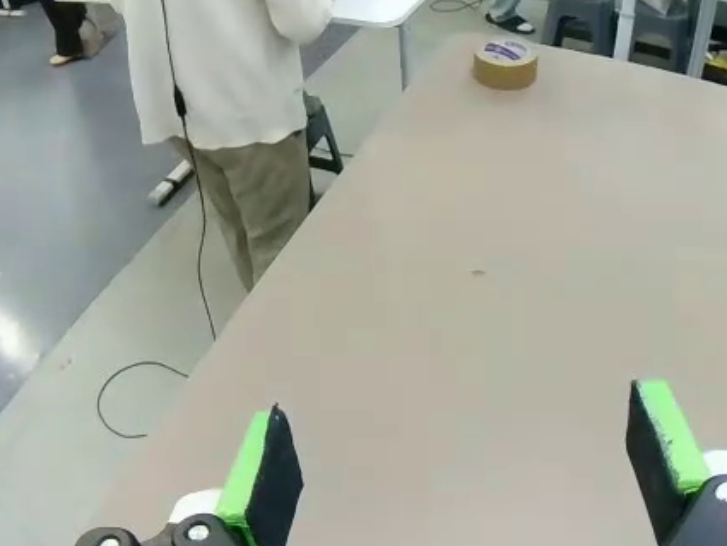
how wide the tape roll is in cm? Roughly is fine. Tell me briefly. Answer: For the tape roll, the width is 10 cm.
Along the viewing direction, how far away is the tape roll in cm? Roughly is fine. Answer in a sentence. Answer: Judging by eye, the tape roll is 99 cm from the camera.
